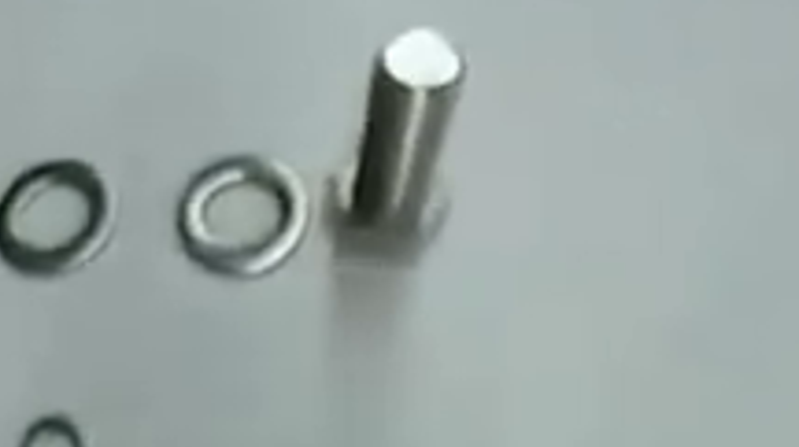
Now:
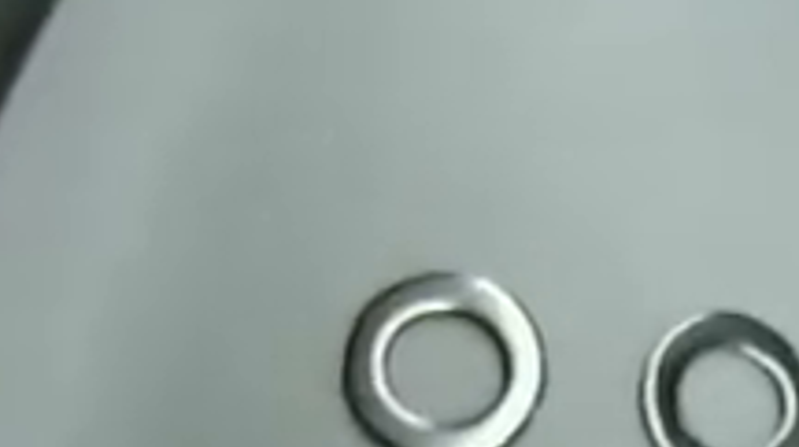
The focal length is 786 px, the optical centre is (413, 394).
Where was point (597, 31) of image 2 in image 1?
out of view
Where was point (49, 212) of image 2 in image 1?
out of view
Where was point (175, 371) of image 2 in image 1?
out of view
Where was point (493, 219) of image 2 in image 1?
[96, 125]
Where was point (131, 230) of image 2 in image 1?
out of view
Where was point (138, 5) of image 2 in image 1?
out of view
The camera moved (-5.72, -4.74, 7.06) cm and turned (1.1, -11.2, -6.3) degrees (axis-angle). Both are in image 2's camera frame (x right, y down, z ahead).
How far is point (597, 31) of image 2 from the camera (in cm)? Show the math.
In image 1: out of view, so can't triangulate
Depth by eye ~ 16.5 cm
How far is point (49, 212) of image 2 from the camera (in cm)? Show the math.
In image 1: out of view, so can't triangulate
Depth by eye ~ 15.2 cm
